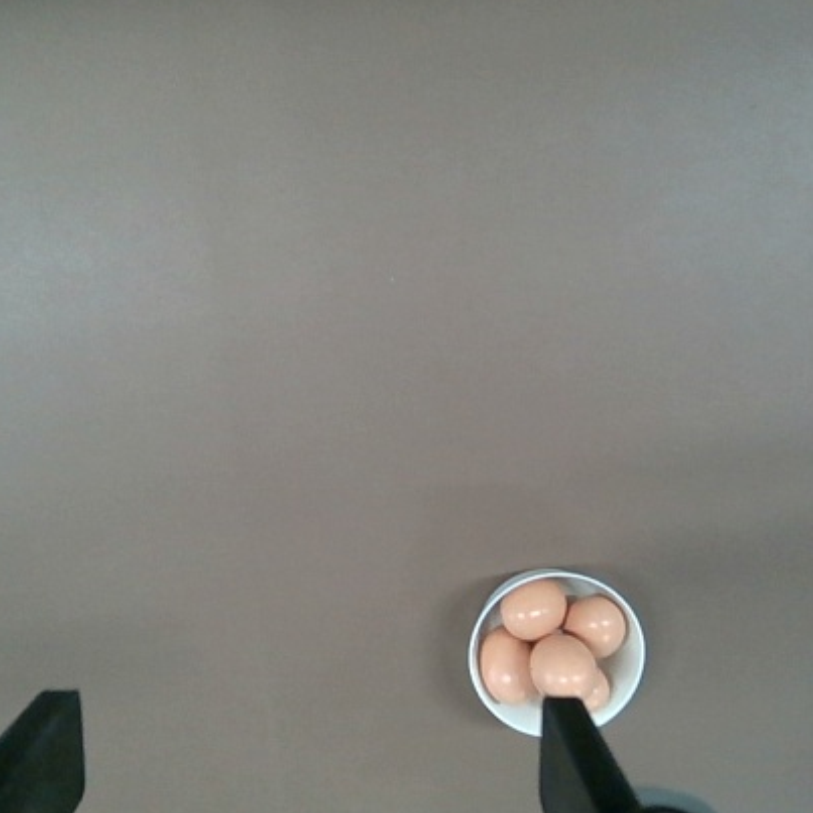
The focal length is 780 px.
Decreasing the gripper's distance from the brown egg near (x=533, y=612) requires a lateral move to the right.
With the camera unmoved, the horizontal direction the bowl near (x=622, y=666) must move in to be centred is left.
